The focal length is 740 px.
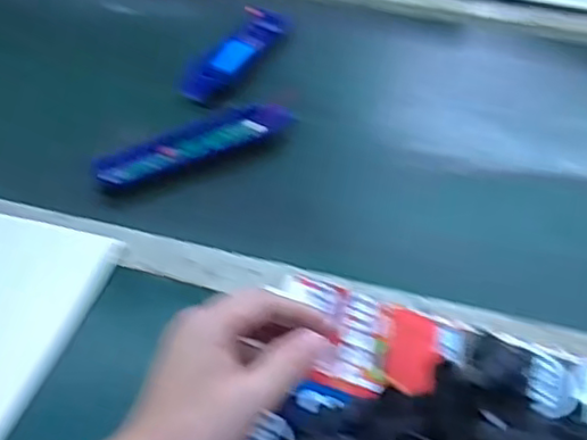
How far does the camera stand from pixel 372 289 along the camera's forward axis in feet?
1.629

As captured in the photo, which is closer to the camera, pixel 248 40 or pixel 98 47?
pixel 248 40

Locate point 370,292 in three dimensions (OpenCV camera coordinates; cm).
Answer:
(5.2, 4.9, 49.2)

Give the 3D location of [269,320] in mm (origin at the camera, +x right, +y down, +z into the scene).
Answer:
(-14, 56, 416)

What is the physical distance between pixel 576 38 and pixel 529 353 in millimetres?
460

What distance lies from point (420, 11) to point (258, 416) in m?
0.548

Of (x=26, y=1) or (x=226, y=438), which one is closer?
(x=226, y=438)

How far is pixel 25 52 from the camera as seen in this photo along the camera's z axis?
2.768 feet

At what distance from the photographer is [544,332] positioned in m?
0.486

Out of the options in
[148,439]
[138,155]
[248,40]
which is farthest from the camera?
[248,40]

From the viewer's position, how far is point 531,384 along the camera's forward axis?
1.437ft

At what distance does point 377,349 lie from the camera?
0.465 meters

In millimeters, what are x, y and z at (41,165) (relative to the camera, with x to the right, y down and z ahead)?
(-285, -62, 842)

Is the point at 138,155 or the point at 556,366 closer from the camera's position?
the point at 556,366

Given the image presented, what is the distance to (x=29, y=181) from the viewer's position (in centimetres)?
82.7

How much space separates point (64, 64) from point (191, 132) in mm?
325

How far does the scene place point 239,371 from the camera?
38.3 cm

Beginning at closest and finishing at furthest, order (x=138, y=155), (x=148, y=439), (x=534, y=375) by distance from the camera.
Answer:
(x=148, y=439)
(x=534, y=375)
(x=138, y=155)

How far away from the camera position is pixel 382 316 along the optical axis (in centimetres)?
48.0

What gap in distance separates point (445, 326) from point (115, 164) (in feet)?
0.972

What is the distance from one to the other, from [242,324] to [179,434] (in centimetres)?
7.1

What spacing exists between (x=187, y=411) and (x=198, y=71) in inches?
15.16

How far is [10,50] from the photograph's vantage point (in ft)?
2.724
